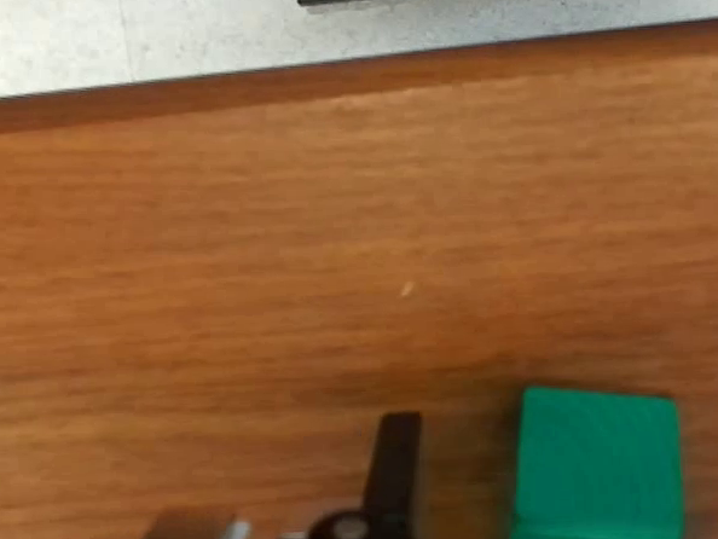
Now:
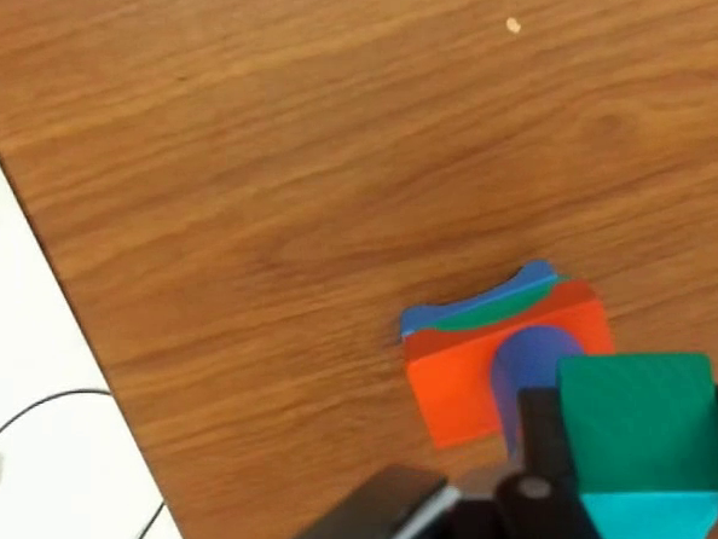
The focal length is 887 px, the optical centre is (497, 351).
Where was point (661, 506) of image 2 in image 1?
moved
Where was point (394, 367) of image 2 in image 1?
out of view
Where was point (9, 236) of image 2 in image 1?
hidden
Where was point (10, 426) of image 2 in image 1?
out of view
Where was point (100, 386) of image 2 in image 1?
hidden
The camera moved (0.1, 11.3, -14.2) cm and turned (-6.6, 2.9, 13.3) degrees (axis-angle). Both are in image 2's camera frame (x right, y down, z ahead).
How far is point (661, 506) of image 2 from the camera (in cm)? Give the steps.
In image 1: it moved, so can't triangulate
Depth by eye ≈ 15.4 cm
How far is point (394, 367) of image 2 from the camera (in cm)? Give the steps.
In image 1: out of view, so can't triangulate
Depth by eye ≈ 34.5 cm
